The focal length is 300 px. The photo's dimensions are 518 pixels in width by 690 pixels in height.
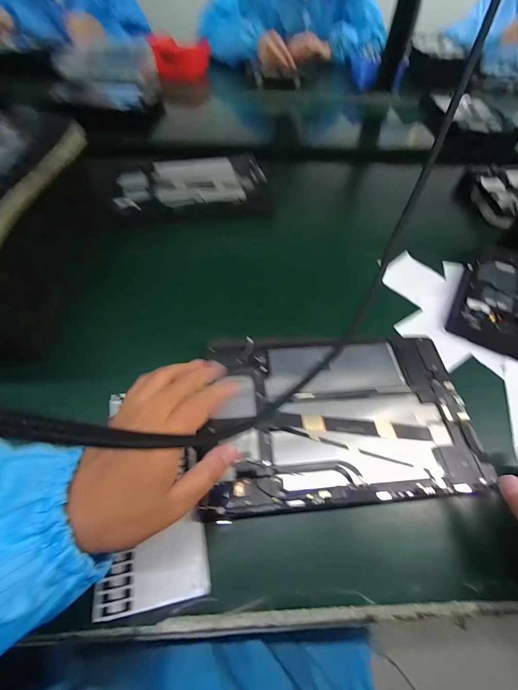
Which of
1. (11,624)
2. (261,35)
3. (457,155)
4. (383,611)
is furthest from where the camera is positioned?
(261,35)

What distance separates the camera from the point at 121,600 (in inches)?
7.98

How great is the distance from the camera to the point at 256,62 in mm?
837

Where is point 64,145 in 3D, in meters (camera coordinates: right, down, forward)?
(-0.198, -0.204, 0.309)

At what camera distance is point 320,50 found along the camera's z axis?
0.828 meters

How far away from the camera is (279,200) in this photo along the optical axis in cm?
87.0

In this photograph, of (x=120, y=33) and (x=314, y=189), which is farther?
(x=120, y=33)

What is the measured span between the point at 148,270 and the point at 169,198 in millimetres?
122

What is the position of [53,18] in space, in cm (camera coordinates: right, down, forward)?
(-66.0, -105.0, 97.0)

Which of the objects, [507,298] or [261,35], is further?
[261,35]

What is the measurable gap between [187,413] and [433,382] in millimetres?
238

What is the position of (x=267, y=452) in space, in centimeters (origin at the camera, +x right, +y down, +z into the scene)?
(0.7, 9.0, 25.2)

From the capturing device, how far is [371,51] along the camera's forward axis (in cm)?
86.8

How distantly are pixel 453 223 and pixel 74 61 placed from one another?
1007 millimetres

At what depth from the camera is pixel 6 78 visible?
69.7 centimetres

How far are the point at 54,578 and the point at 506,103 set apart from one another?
1.351 metres

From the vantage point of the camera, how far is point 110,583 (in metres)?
0.208

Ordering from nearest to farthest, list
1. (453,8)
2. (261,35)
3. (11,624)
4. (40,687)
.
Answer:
(11,624) < (40,687) < (261,35) < (453,8)

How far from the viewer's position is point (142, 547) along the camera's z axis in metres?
0.220

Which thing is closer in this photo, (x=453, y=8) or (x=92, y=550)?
(x=92, y=550)

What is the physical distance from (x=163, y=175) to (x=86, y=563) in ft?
1.707

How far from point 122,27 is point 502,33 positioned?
122.8 centimetres

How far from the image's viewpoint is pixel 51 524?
0.156 metres
